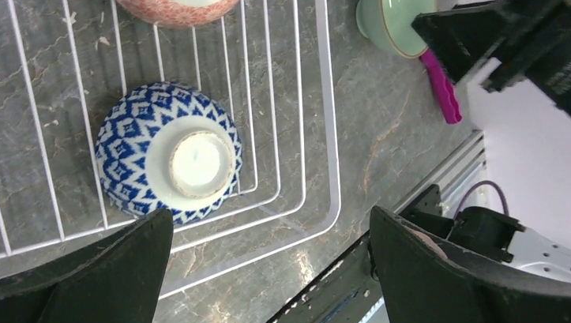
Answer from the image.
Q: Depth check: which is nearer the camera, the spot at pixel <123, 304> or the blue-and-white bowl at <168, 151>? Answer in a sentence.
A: The spot at pixel <123, 304> is nearer the lens.
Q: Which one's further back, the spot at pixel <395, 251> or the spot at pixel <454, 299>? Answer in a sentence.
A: The spot at pixel <395, 251> is the more distant one.
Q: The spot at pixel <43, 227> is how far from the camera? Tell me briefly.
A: About 24.4 cm.
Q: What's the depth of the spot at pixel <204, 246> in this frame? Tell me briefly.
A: Estimated at 33.2 cm.
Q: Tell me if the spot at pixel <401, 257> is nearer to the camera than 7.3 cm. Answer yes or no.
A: No
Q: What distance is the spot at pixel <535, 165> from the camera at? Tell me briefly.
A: 68.2 cm.
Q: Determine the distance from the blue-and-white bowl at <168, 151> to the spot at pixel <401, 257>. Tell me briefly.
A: Around 16.6 cm.
